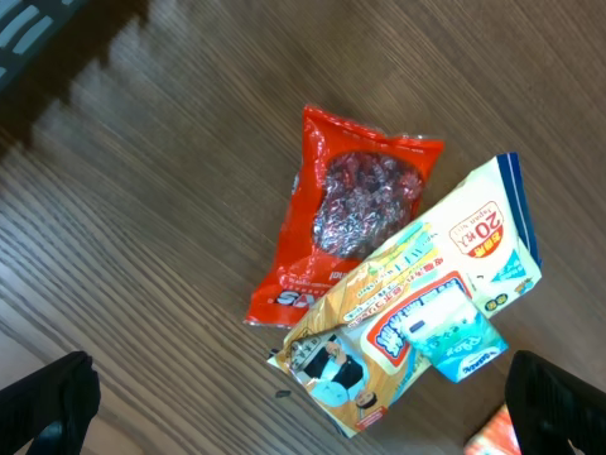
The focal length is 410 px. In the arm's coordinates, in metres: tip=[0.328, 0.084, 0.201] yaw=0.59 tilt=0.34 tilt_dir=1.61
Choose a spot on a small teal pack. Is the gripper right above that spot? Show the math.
Small teal pack: pixel (448, 330)
Spot straight below the gripper: (247, 226)
Gap right in the picture ≈ 0.138 m
Gap up in the picture ≈ -0.069 m
Picture right, in the arm's axes = (cos(yaw), sin(yaw)) = (cos(0.59), sin(0.59)) = (0.831, 0.556)
Picture up, in the arm's axes = (-sin(yaw), cos(yaw)) = (-0.556, 0.831)
Move = gap right × picture right + gap up × picture up = 0.138 × (0.831, 0.556) + (-0.069) × (-0.556, 0.831) = (0.153, 0.019) m
Goal = tip + move = (0.328, 0.084) + (0.153, 0.019) = (0.481, 0.103) m
Length of the move = √(0.153² + 0.019²) = 0.154 m
Lined up (within 0.02 m)? 0.154 ≥ 0.02, so no
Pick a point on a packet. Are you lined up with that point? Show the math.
Packet: pixel (466, 250)
Spot straight below the gripper: (247, 226)
Gap right in the picture ≈ 0.147 m
Gap up in the picture ≈ -0.012 m
Picture right, in the arm's axes = (cos(yaw), sin(yaw)) = (cos(0.59), sin(0.59)) = (0.831, 0.556)
Picture up, in the arm's axes = (-sin(yaw), cos(yaw)) = (-0.556, 0.831)
Move = gap right × picture right + gap up × picture up = 0.147 × (0.831, 0.556) + (-0.012) × (-0.556, 0.831) = (0.129, 0.072) m
Goal = tip + move = (0.328, 0.084) + (0.129, 0.072) = (0.457, 0.156) m
Length of the move = √(0.129² + 0.072²) = 0.148 m
Lined up (within 0.02 m)? 0.148 ≥ 0.02, so no
